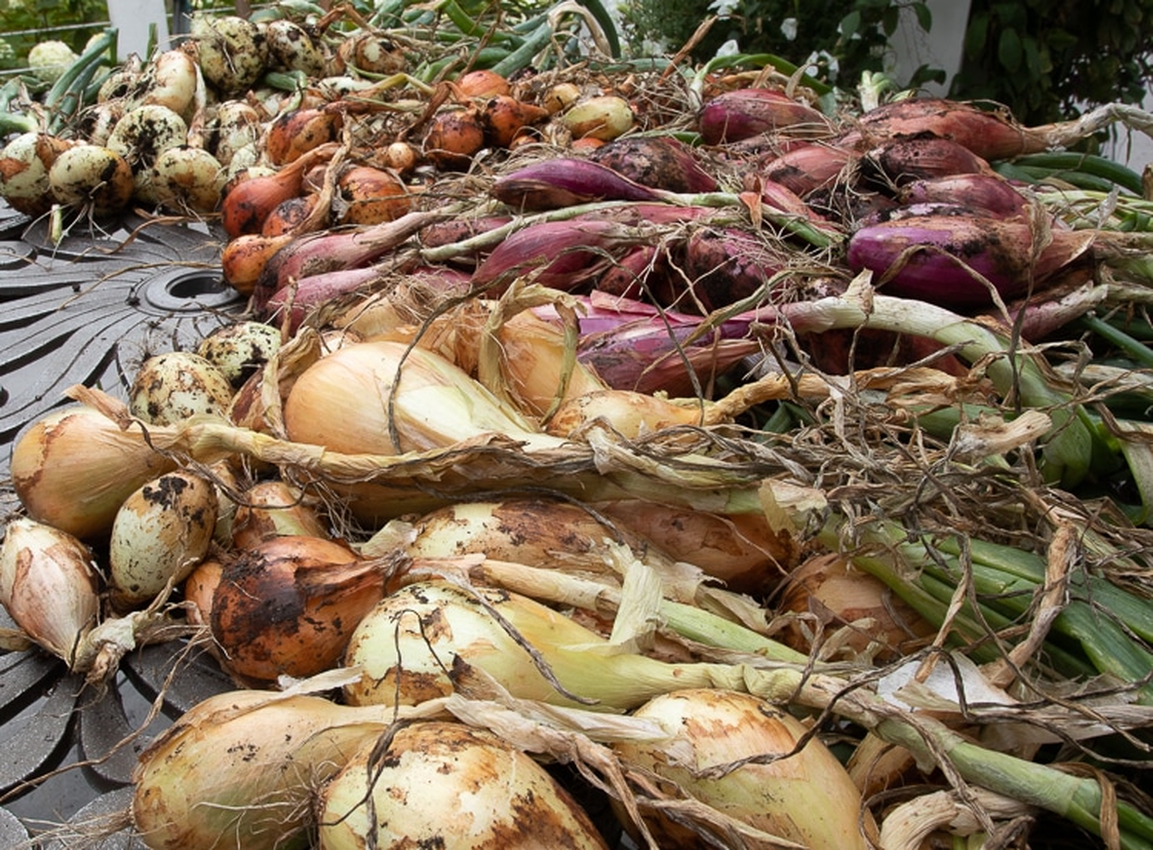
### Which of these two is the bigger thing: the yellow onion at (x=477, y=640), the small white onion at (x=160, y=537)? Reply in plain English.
The yellow onion is the larger one.

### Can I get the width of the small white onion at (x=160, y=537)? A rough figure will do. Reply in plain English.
I'd put it at 4 centimeters.

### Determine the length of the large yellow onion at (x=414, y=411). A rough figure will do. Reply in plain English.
12 centimeters or so.

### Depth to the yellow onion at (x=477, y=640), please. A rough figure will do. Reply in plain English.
44 centimeters, roughly.

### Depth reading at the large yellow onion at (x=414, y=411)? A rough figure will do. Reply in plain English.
54 centimeters.

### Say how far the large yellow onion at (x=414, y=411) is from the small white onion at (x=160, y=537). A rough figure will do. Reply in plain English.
roughly 12 centimeters

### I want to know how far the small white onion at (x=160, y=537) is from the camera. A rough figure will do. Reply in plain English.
Estimated at 53 centimeters.

